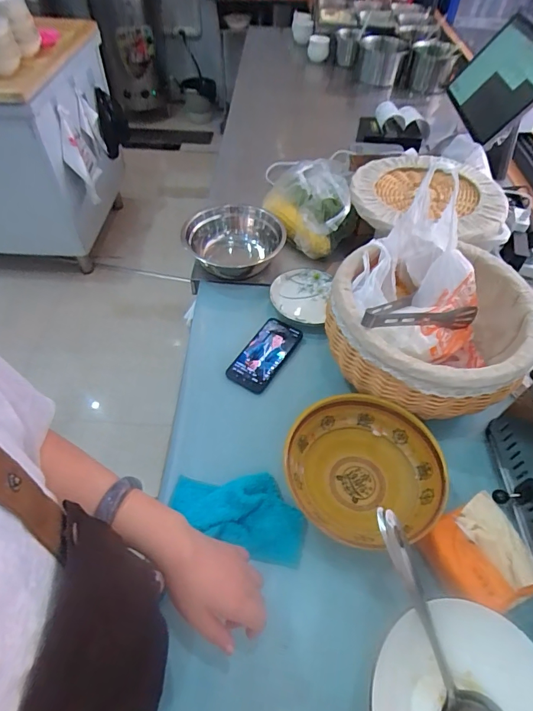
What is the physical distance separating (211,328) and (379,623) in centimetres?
53.7

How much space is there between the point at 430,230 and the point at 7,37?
1686 millimetres

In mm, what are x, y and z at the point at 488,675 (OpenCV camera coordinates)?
(238, 342, 445)

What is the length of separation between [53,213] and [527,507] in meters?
1.94

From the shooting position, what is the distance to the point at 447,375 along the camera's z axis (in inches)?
21.73

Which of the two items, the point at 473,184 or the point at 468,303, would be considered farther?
the point at 473,184

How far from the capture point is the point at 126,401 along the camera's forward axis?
1.68m

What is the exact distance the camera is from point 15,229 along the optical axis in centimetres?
187.7

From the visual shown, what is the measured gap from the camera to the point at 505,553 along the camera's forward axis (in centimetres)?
48.5

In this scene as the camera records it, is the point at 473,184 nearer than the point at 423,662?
No

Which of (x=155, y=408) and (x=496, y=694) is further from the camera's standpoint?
(x=155, y=408)

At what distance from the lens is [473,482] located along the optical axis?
24.96 inches

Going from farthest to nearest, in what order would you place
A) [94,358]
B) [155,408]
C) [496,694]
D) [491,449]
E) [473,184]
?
[94,358], [155,408], [473,184], [491,449], [496,694]

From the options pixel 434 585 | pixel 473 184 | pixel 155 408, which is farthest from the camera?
pixel 155 408

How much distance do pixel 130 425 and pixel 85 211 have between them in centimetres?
91.7

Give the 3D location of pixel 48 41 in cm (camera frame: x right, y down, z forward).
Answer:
(-87.4, -126.1, 166.7)

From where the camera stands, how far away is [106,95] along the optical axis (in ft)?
6.37

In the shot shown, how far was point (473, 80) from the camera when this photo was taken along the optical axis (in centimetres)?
117.1

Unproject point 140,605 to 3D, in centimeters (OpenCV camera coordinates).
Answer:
(-9.3, 18.4, 30.7)

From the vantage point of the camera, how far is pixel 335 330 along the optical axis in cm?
65.7

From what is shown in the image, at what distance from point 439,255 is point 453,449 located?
0.32 m

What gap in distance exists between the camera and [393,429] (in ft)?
2.00

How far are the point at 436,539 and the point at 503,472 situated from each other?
0.19 metres
